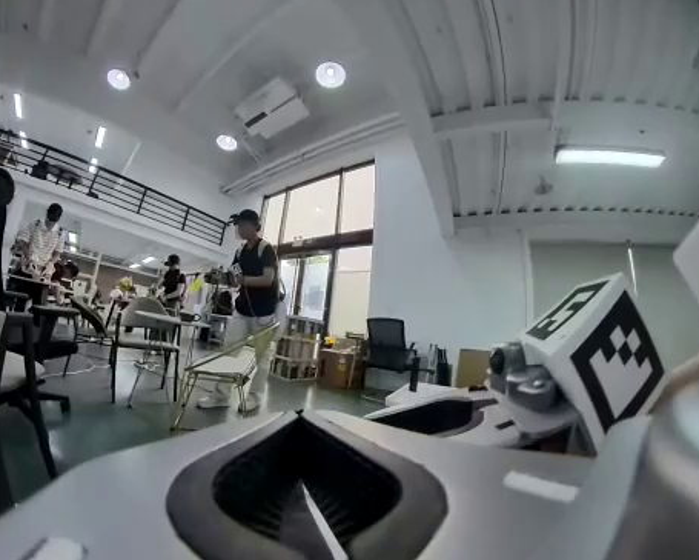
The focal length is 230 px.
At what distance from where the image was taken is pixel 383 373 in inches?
127.92

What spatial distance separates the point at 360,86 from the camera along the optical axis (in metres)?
4.04

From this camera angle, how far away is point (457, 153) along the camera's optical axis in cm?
225.1

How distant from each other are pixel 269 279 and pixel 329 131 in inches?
185.27

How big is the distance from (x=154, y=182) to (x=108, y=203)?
4.888 ft

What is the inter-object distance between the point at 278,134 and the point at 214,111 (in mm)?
1765

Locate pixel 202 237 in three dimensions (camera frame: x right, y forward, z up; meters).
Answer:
(-3.876, 5.343, 1.210)

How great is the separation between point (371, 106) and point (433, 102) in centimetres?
349.3

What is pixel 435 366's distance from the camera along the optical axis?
9.845ft

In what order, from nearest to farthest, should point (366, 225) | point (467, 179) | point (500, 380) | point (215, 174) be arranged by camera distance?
point (500, 380), point (467, 179), point (366, 225), point (215, 174)

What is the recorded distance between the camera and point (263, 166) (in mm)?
5368

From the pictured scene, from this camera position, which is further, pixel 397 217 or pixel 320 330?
pixel 397 217

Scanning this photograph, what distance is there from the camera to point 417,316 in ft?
11.33

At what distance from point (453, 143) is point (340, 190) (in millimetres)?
3237

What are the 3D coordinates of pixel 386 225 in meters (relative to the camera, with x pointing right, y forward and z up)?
(0.644, 4.031, 0.936)

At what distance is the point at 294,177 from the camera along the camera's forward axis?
5.66 metres

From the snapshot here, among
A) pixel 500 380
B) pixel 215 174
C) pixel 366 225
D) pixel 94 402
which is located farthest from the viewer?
pixel 215 174

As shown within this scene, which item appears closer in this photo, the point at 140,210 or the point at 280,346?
the point at 280,346

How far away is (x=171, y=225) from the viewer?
15.227 feet

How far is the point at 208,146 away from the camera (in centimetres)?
527.9

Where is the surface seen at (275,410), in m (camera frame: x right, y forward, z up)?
(-0.575, 1.675, -1.084)

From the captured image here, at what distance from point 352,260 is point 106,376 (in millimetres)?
4112

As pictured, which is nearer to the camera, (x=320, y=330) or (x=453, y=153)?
(x=453, y=153)
